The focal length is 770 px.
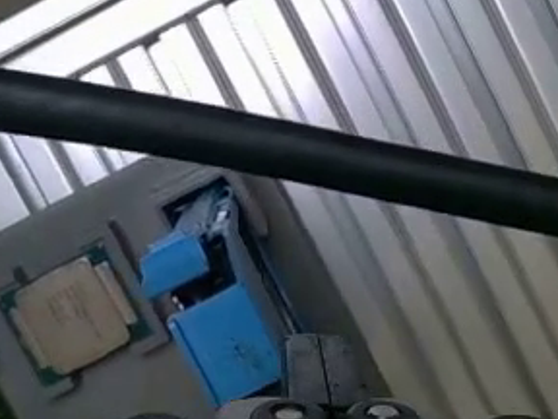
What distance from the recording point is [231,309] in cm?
18.4

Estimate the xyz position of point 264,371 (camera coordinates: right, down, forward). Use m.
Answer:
(-0.004, 0.039, 0.187)

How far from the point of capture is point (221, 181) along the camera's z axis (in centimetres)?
30.1

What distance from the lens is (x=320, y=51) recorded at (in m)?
0.34

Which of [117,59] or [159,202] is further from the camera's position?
[117,59]

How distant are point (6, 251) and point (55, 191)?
0.03 meters

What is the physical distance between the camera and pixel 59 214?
338 mm

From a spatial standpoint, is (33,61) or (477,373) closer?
(33,61)

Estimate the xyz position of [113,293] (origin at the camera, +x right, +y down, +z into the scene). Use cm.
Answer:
(-7.1, 3.6, 32.6)

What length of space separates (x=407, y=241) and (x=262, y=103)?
0.298 feet

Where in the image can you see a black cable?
(223, 142)

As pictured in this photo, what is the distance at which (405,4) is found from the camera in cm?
33.5

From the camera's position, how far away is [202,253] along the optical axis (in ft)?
0.60

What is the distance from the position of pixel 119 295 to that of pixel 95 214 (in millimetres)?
38

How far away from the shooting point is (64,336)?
12.91 inches

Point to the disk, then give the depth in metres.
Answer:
(217, 317), 0.183 metres

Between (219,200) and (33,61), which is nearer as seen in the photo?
(219,200)

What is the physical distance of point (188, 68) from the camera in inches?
13.24

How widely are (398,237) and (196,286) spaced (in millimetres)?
178
